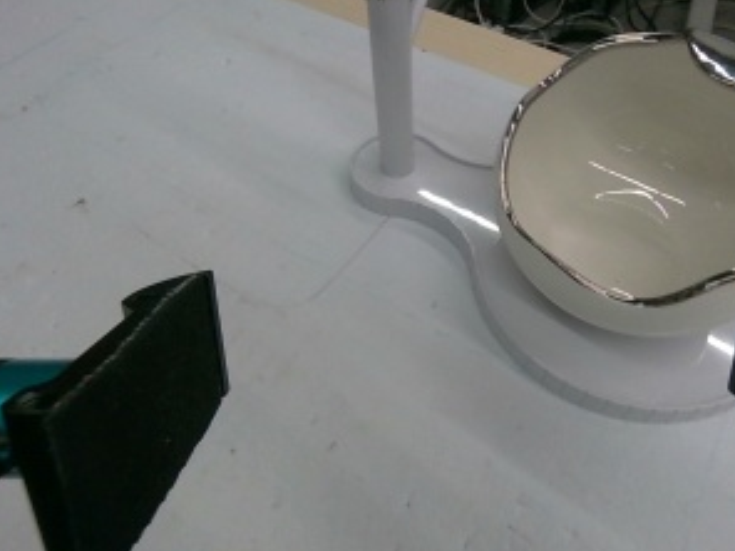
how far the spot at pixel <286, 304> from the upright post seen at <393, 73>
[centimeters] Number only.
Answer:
13.1
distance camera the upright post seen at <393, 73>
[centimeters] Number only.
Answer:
26.6
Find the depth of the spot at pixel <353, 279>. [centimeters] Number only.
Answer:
29.8
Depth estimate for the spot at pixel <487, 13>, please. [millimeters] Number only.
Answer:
1517
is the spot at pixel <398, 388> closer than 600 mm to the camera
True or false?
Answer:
true
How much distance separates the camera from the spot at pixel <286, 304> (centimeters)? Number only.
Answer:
29.3
